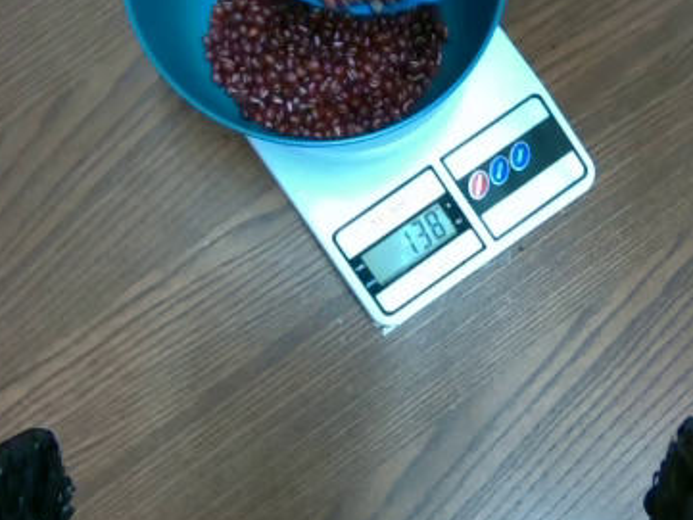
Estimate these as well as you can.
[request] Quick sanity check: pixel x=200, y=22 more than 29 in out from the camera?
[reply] No.
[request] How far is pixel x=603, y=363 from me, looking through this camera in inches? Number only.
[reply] 14.0
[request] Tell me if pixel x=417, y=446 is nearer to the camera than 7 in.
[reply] No.
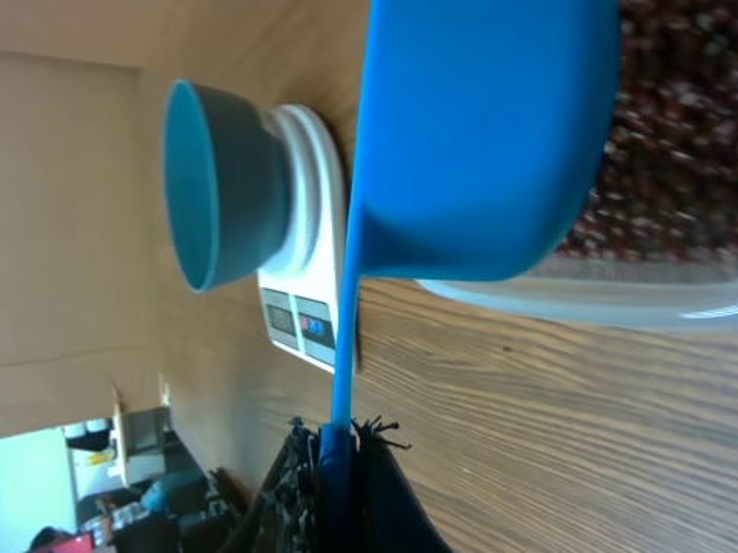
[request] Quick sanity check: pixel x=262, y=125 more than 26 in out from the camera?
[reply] No.
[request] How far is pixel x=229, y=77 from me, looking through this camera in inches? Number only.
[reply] 23.3
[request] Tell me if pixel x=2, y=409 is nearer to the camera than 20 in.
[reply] No.
